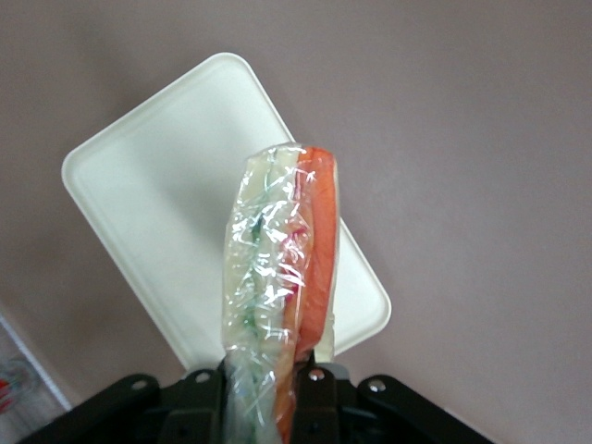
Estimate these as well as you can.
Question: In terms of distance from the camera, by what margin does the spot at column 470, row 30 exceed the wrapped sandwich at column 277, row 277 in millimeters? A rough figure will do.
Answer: about 266 millimetres

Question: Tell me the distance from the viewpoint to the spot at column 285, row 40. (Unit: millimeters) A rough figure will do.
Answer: about 413 millimetres

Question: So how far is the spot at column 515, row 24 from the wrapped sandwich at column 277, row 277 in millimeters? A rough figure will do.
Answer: about 439 millimetres

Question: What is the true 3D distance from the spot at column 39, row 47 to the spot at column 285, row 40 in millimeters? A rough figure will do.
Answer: about 298 millimetres

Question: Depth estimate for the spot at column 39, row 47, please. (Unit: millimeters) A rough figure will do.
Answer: about 426 millimetres

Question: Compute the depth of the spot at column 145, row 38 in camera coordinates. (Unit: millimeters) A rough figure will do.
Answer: about 419 millimetres

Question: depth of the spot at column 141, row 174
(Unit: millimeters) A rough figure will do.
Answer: about 437 millimetres

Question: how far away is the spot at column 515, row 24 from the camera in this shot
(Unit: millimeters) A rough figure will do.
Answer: about 399 millimetres

